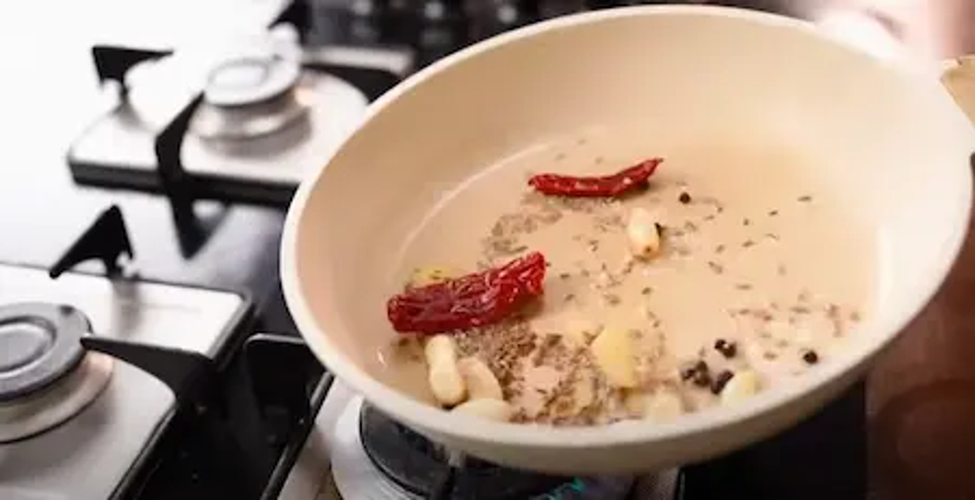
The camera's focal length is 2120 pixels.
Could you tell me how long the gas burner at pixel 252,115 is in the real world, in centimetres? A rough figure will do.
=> 6 cm
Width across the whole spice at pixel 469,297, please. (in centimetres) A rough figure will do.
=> 2 cm
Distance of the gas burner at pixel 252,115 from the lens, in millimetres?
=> 1163 mm
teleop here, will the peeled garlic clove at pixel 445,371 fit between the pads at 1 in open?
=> Yes
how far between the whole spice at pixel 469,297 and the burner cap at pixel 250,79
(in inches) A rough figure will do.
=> 12 in
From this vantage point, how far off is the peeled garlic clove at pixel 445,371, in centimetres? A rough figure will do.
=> 89 cm
